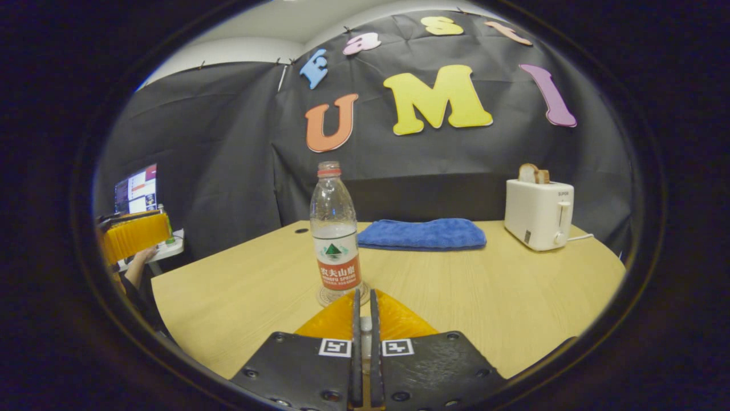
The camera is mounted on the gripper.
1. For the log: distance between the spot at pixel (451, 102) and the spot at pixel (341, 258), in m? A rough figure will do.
approximately 0.68m
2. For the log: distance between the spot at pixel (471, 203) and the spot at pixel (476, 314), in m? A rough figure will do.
approximately 0.51m
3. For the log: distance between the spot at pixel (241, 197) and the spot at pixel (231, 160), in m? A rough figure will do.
approximately 0.26m
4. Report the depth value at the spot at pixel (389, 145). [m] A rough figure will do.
approximately 0.68m
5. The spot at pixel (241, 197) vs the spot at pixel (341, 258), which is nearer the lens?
the spot at pixel (341, 258)
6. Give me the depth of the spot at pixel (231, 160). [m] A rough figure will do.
approximately 0.83m
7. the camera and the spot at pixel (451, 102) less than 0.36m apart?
nope
